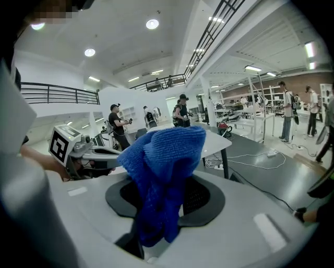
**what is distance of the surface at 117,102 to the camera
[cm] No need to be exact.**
397

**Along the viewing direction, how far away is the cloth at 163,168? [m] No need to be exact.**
0.07

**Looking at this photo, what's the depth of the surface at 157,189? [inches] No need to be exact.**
3

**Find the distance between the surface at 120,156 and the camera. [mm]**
77

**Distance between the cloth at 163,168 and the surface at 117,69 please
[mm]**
7357

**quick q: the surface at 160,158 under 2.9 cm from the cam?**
nope

